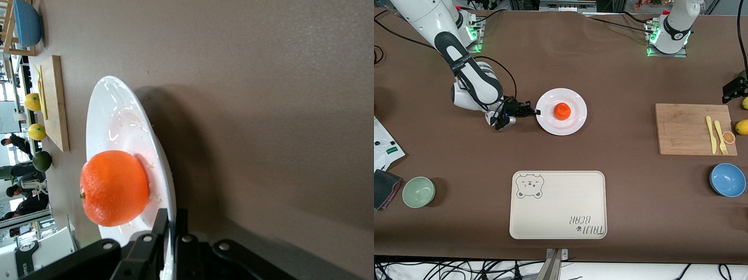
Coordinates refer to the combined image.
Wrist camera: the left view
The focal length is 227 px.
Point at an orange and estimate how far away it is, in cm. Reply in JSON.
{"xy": [114, 188], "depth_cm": 18.8}
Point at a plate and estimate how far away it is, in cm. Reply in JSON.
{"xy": [114, 116], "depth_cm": 23.5}
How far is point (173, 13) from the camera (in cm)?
18.0
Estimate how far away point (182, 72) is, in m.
0.18
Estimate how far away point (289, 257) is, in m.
0.13
